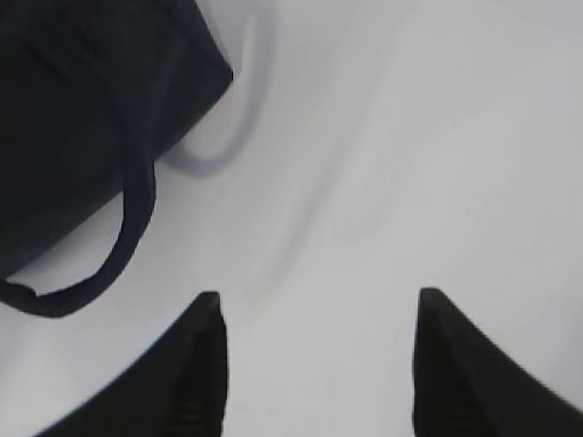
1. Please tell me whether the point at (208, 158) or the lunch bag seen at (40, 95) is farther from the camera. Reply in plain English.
The point at (208, 158) lies farther out.
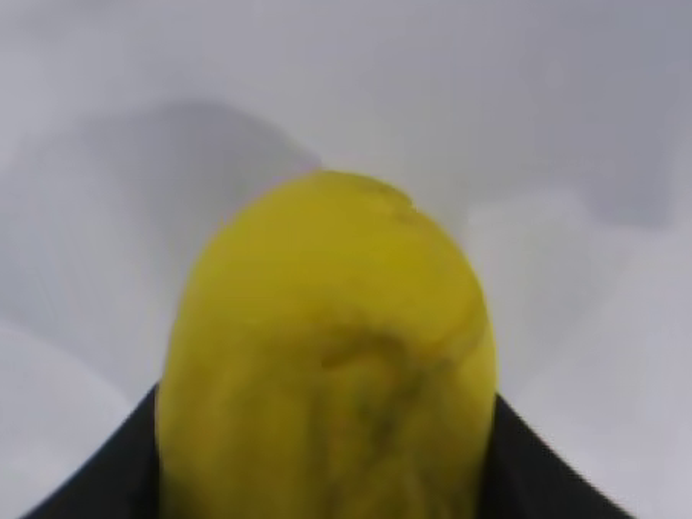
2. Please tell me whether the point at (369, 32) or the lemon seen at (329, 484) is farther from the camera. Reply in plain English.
The point at (369, 32) lies farther out.
